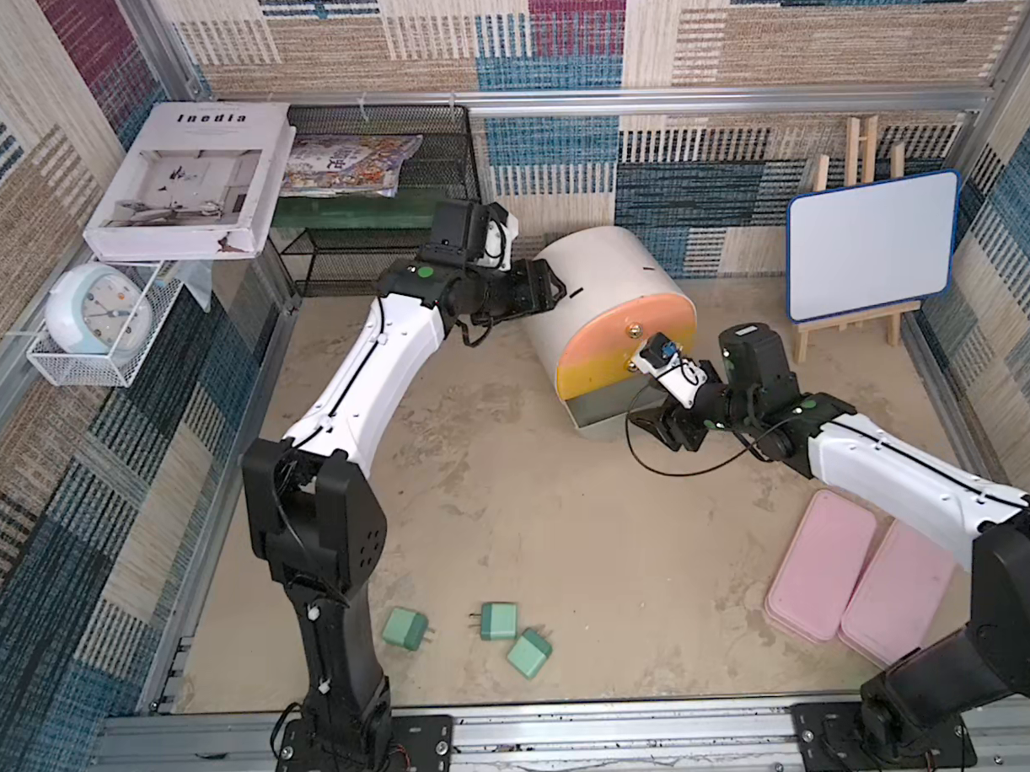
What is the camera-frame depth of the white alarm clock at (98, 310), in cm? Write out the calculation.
Physical size ~ 9.5 cm
Edges: (98, 264), (98, 355)
Size in pixels = 355 - 264 = 91 px
Focal length ~ 640 px
Distance from the camera = focal length * physical size / size in pixels = 640 * 9.5 / 91 = 66.8 cm
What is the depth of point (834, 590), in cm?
84.6
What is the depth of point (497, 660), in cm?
81.6
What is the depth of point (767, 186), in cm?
111.8
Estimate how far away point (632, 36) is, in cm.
90.2
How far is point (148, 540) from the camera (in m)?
0.859
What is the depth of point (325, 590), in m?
0.529
